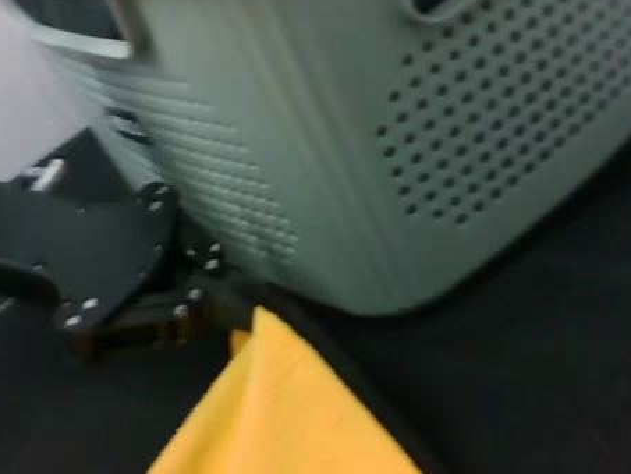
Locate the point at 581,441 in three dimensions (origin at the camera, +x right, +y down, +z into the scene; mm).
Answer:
(98, 75, 308)

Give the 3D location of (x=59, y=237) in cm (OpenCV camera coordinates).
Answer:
(-10.9, 0.0, 36.1)

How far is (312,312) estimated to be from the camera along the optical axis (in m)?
0.434

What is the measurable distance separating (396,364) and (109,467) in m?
0.149

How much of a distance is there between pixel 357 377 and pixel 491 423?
2.62 inches

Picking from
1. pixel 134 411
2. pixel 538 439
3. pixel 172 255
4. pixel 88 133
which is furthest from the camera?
pixel 88 133

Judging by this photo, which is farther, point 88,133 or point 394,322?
point 88,133

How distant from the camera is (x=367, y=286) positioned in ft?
1.268

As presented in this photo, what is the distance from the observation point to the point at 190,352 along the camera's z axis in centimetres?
45.7

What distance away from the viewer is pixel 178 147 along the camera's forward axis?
41.8cm

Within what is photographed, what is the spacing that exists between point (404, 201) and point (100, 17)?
19.6cm

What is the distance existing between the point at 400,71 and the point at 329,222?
2.81 inches

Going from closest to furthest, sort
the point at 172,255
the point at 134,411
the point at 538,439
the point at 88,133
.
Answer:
1. the point at 538,439
2. the point at 172,255
3. the point at 134,411
4. the point at 88,133

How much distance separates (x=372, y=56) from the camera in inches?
12.84

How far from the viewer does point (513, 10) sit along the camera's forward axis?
35.6cm

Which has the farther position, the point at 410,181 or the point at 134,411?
the point at 134,411

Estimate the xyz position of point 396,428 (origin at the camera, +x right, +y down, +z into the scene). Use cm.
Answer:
(3.3, 7.8, 34.2)

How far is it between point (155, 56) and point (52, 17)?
14.8 cm

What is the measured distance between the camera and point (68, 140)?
814 mm

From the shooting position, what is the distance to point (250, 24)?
307 millimetres

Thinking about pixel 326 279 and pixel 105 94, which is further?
pixel 105 94

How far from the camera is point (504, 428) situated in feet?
1.074

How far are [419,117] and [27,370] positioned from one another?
30.0 cm
